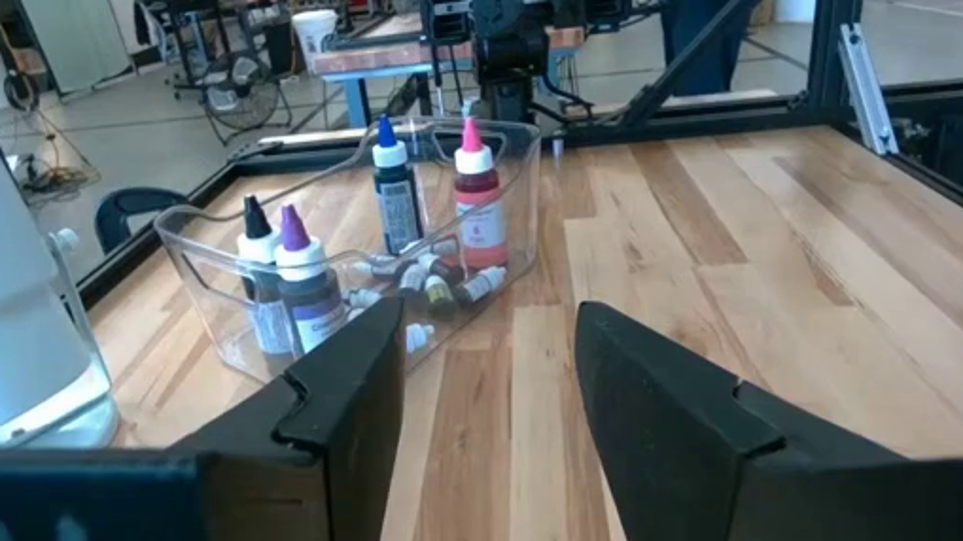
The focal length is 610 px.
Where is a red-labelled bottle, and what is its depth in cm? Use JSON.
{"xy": [477, 188], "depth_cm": 46.1}
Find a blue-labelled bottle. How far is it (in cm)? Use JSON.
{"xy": [394, 174], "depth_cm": 50.8}
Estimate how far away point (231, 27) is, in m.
3.798
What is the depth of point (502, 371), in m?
0.378
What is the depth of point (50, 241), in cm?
36.0
